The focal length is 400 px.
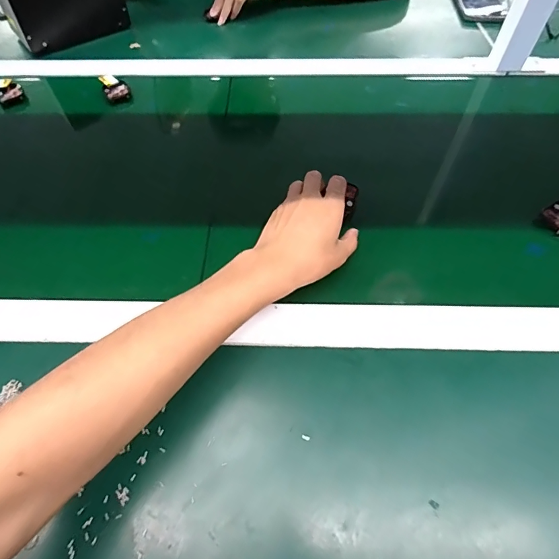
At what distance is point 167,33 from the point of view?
2.290 feet

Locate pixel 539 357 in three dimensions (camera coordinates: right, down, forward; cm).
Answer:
(22.7, 6.5, 36.8)

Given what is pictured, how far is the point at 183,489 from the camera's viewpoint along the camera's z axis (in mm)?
311

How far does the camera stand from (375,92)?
22.89 inches

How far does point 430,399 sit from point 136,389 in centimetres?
23.5

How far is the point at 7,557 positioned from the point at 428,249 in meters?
0.41

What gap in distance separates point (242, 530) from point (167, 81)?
750 mm

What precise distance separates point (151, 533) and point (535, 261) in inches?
16.53

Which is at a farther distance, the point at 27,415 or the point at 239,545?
the point at 239,545

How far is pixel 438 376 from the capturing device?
0.36 meters

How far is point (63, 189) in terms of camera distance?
79.3 cm

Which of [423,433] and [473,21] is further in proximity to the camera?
[473,21]

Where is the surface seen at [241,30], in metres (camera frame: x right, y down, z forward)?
(-0.072, -0.471, 0.695)

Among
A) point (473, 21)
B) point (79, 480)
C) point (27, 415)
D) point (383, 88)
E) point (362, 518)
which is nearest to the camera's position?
point (27, 415)

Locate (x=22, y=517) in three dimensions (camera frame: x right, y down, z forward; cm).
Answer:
(-13.1, 11.9, 21.6)

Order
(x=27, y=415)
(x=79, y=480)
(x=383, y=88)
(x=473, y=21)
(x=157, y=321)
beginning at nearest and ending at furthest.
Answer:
(x=27, y=415) → (x=79, y=480) → (x=157, y=321) → (x=383, y=88) → (x=473, y=21)

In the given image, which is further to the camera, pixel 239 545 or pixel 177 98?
pixel 177 98

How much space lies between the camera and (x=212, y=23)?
2.249ft

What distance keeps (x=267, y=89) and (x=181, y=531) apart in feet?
1.90

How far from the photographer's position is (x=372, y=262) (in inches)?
16.46

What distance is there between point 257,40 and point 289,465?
71.8 centimetres

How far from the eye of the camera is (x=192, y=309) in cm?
28.8

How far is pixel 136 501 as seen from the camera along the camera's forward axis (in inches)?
12.10
